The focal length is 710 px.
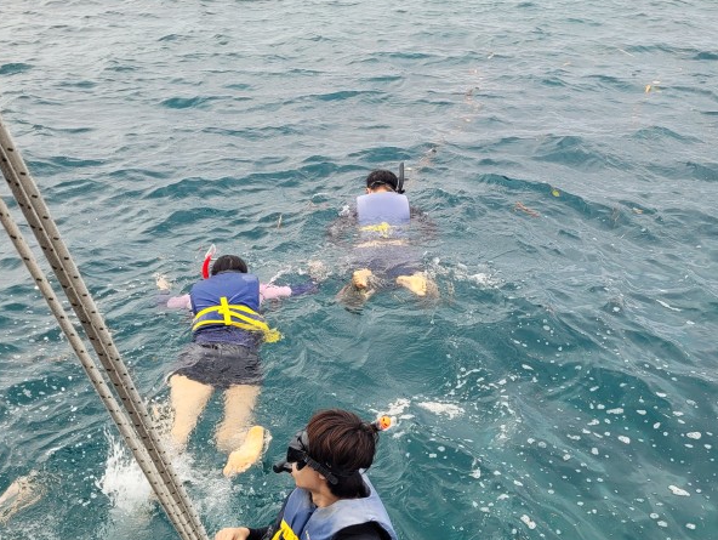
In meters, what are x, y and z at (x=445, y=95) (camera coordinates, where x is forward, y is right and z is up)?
(15.34, 1.90, 3.83)

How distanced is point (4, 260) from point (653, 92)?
42.6 feet

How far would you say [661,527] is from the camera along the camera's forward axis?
5.46 meters

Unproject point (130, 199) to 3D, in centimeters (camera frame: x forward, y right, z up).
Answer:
(1061, -341, 106)

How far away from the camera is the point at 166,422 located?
6.23m

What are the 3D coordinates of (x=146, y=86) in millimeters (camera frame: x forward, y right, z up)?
(15553, -4670, 4031)

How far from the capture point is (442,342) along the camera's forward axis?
7.53m

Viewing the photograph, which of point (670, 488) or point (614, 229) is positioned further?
point (614, 229)

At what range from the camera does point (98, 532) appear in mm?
5376

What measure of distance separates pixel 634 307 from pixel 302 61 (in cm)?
1197

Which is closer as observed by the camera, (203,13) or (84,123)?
(84,123)

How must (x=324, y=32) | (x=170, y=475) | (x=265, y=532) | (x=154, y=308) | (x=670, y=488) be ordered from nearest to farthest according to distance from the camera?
(x=170, y=475)
(x=265, y=532)
(x=670, y=488)
(x=154, y=308)
(x=324, y=32)

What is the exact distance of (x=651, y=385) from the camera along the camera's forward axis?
22.6 ft

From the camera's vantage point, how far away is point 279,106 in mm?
14672

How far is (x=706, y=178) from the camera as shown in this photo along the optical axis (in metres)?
11.1

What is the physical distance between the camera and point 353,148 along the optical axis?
12.5 metres

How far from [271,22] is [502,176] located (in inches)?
487

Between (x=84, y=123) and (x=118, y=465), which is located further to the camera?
(x=84, y=123)

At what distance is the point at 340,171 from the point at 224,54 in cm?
825

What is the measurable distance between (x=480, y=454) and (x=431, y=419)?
61 centimetres

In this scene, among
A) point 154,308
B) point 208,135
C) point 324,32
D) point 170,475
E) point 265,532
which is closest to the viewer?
point 170,475

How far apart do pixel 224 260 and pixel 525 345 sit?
3.26 m

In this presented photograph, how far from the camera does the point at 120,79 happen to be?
16.0 meters
